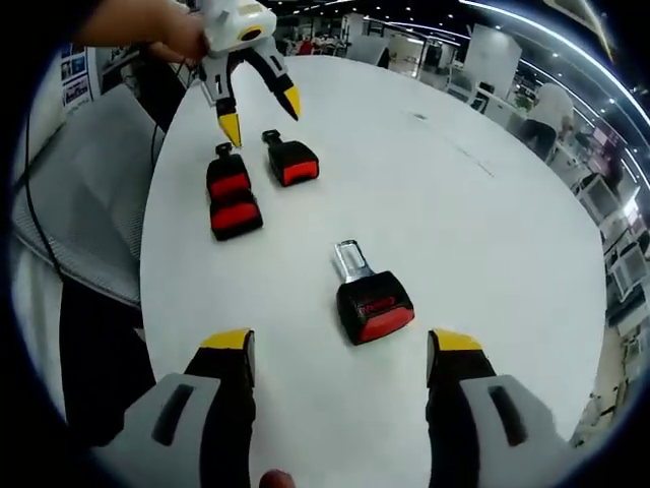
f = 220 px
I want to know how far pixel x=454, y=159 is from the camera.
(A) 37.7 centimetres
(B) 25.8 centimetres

A

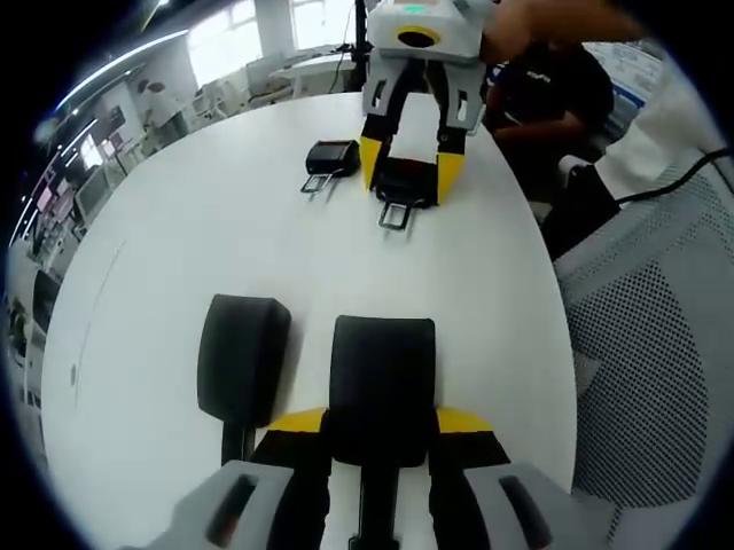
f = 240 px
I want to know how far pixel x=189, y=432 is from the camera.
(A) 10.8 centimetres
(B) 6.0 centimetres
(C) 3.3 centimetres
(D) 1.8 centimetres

A

